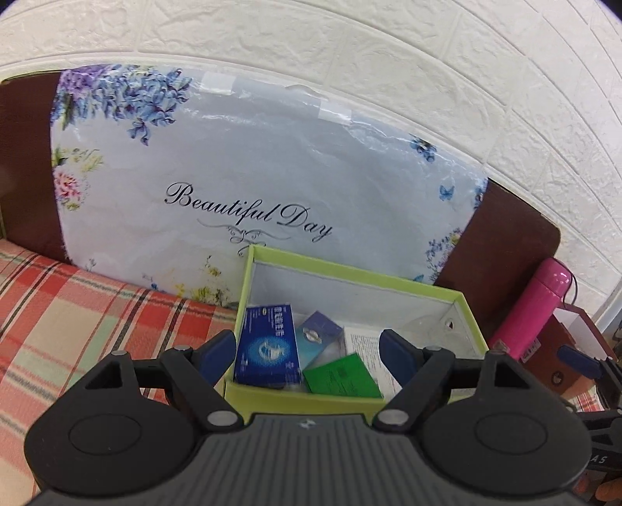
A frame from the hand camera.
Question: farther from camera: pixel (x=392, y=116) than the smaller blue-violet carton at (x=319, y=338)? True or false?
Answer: false

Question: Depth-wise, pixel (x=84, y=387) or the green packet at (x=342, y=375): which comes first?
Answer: pixel (x=84, y=387)

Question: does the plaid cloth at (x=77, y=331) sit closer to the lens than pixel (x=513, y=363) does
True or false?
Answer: false

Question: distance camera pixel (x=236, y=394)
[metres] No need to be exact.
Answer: about 0.18m

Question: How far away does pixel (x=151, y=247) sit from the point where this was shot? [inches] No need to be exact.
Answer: about 12in

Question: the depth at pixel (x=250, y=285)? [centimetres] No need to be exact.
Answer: about 30cm

